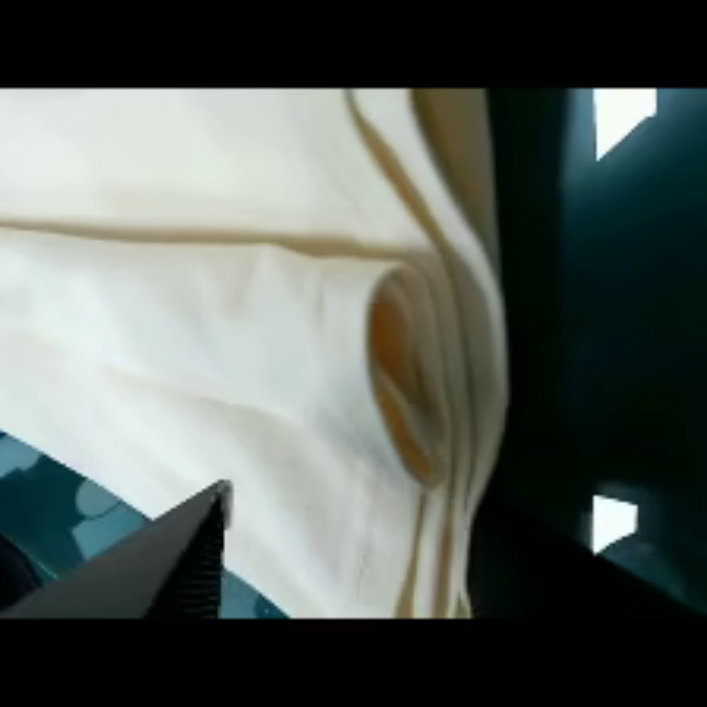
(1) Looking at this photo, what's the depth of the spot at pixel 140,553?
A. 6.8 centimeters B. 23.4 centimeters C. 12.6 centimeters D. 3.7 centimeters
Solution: C. 12.6 centimeters
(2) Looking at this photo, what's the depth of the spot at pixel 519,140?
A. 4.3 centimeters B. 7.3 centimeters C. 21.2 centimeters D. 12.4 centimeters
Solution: D. 12.4 centimeters
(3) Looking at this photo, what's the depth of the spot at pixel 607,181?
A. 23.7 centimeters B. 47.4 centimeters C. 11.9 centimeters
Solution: C. 11.9 centimeters
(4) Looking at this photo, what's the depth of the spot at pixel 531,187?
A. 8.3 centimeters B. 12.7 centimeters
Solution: B. 12.7 centimeters
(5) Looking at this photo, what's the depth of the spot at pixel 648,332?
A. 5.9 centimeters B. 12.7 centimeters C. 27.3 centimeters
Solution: B. 12.7 centimeters
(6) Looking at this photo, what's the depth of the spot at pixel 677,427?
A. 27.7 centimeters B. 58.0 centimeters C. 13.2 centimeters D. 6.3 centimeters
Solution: C. 13.2 centimeters
